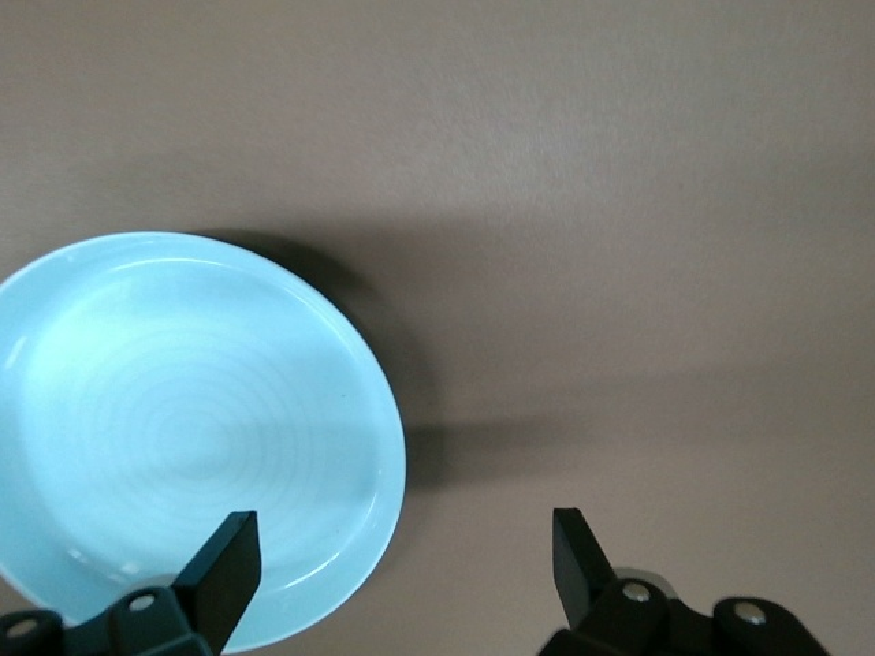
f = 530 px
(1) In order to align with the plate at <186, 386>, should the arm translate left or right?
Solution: Left
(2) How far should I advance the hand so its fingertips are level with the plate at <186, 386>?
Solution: About 6.5 centimeters
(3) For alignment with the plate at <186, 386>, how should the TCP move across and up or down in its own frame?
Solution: Left 9.7 centimeters / up 2.9 centimeters
